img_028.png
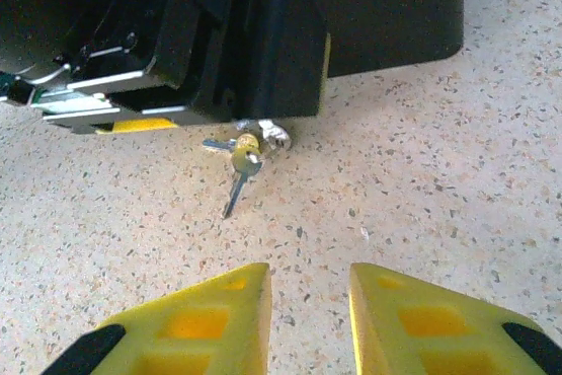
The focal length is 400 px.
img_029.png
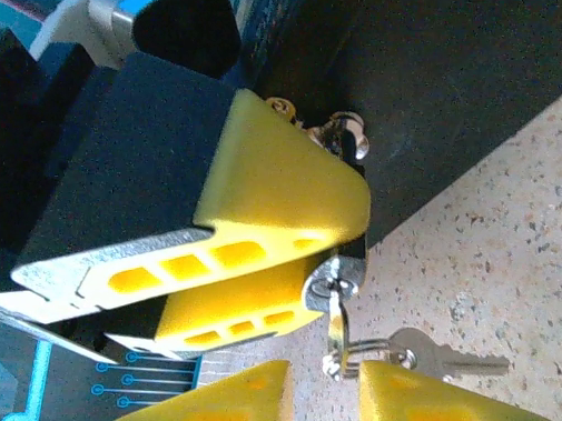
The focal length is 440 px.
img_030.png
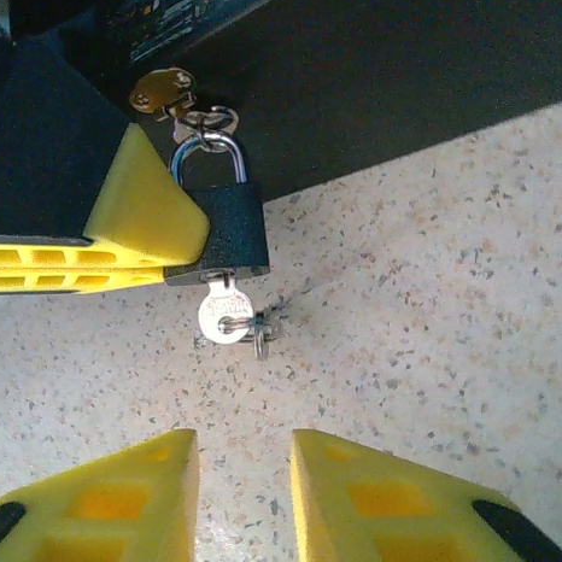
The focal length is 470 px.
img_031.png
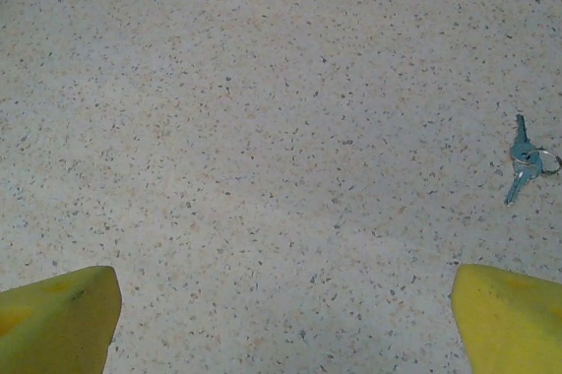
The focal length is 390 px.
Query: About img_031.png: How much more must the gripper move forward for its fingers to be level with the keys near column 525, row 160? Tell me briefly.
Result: 15.3 cm along the approach axis.
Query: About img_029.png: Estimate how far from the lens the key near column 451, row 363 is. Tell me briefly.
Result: I'd say 10.8 cm.
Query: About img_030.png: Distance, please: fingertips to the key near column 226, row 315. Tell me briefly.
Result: 5.2 cm in a straight line.
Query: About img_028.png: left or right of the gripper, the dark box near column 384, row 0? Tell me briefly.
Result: From what I can see, right.
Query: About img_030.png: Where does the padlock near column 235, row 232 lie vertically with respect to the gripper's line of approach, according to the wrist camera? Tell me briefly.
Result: Shift 2.3 cm up to line up.
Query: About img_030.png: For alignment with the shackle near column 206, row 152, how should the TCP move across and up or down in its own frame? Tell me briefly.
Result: Move 1.3 cm left and 3.7 cm up.
